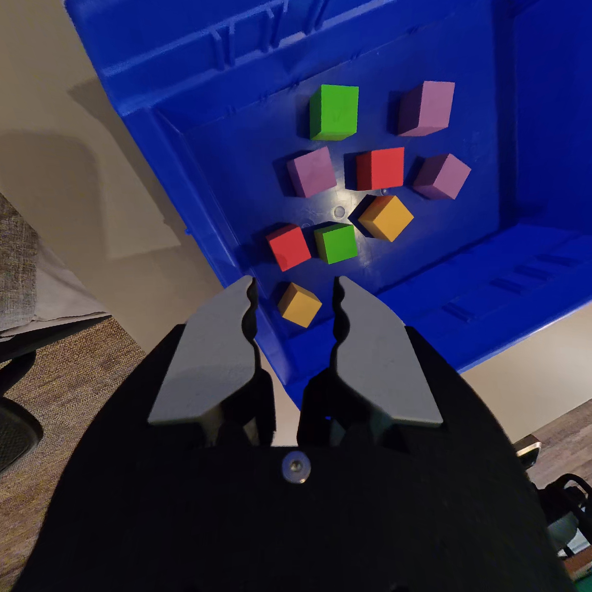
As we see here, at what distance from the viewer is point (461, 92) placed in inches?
7.72

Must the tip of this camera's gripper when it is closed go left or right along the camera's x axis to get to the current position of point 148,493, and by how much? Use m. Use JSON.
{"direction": "left", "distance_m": 0.027}

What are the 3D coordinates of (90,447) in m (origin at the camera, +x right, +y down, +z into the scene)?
(-0.047, 0.034, 0.056)

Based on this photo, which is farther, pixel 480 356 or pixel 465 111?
pixel 465 111

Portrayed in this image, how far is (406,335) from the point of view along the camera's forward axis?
89 mm

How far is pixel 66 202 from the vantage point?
165 millimetres

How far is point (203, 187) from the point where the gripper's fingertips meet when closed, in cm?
9.0

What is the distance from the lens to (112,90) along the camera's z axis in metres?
0.103

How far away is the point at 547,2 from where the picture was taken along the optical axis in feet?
0.552

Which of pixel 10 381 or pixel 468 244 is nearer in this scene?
pixel 468 244

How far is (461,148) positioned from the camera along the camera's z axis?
0.213m

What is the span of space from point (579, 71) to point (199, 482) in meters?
0.312

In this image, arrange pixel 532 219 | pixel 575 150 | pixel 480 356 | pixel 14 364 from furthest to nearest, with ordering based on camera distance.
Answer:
pixel 14 364 → pixel 532 219 → pixel 575 150 → pixel 480 356

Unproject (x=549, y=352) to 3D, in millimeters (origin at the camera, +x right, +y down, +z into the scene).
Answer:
(357, 79, 349)

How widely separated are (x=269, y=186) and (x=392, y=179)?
9.1 centimetres

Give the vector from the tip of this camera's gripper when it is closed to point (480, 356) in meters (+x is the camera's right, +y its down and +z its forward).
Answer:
(0.120, 0.048, 0.017)

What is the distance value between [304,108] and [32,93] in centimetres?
16.2

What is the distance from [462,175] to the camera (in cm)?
19.4

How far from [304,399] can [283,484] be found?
0.140 m

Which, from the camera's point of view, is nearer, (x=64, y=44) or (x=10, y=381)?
(x=64, y=44)

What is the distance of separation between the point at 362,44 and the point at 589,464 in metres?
3.818

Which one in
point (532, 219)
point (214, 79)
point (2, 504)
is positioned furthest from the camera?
point (2, 504)

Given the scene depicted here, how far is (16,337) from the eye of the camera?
1.275 ft

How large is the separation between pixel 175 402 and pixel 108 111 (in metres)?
0.188

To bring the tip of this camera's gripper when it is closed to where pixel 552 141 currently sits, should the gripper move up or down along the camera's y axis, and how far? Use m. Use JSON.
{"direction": "up", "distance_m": 0.116}

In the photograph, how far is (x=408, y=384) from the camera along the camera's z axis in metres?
0.072

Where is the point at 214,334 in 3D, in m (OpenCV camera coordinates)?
(-0.029, 0.014, 0.088)
